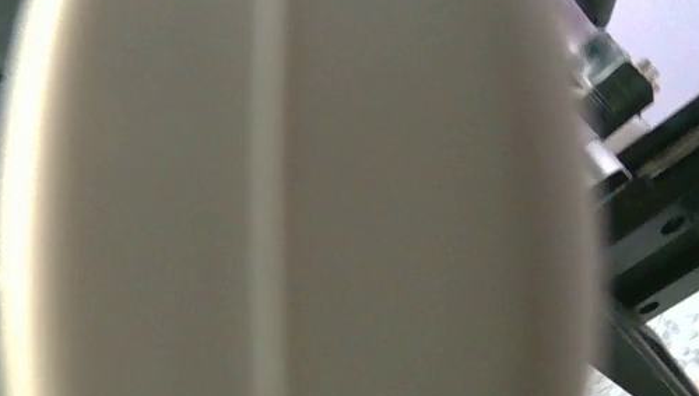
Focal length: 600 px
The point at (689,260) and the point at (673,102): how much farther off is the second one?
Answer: 18.6 inches
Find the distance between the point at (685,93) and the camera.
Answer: 25.2 inches
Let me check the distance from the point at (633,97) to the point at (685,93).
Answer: 22.6 inches
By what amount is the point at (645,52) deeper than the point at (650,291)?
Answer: 17.6 inches
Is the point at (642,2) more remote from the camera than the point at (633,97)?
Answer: yes
